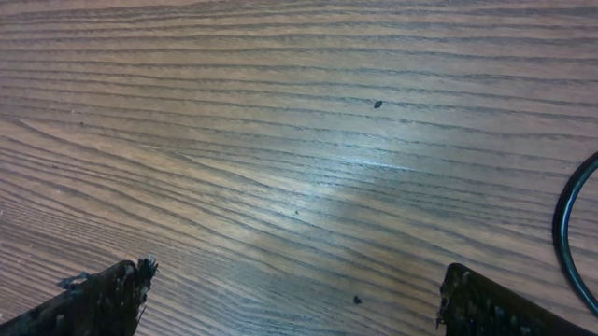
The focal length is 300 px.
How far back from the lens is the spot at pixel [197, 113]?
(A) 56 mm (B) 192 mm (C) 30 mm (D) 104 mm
(B)
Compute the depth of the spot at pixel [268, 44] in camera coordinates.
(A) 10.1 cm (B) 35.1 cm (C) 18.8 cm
(C)
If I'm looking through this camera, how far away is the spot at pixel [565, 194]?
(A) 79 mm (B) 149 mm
(B)
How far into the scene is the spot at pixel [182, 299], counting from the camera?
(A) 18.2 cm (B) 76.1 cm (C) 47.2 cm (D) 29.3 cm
(A)
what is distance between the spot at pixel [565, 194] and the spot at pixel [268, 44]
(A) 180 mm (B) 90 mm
(A)
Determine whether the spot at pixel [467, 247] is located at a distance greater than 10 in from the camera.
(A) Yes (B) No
(B)
